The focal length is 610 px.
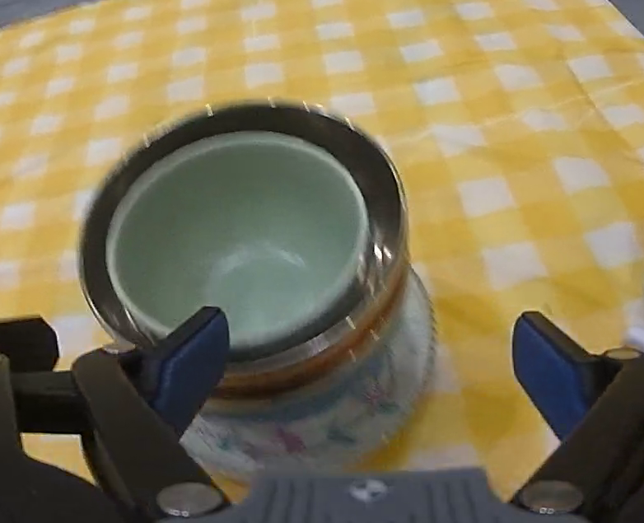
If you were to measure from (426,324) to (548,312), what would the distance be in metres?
0.071

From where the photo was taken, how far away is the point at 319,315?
202 mm

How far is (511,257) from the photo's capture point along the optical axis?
1.107ft

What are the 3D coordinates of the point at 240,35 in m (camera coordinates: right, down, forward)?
(-0.075, -0.201, 0.526)

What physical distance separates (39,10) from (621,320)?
176.2cm

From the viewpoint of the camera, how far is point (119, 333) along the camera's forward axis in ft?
0.675

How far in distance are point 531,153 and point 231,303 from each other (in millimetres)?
234

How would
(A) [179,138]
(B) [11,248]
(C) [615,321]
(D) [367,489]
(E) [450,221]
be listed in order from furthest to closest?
(B) [11,248] → (E) [450,221] → (C) [615,321] → (A) [179,138] → (D) [367,489]

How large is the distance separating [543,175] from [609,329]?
0.118 m

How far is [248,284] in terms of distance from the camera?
10.29 inches

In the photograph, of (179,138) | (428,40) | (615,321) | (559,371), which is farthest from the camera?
(428,40)

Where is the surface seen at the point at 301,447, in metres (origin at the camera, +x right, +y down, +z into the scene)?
(-0.010, 0.082, 0.264)

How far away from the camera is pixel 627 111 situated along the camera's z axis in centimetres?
39.9

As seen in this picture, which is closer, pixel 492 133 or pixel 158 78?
pixel 492 133

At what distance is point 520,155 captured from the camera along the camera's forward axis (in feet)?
1.265

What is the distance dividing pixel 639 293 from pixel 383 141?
197 millimetres

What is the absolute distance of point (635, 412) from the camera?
0.248 feet

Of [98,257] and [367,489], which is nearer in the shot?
[367,489]

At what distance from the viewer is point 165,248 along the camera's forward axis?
250 millimetres

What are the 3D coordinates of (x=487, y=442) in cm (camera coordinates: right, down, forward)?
(7.5, 8.7, 27.5)

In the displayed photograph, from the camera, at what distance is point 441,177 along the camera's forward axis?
0.384m

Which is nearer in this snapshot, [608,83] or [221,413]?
[221,413]

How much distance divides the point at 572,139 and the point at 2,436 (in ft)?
1.290
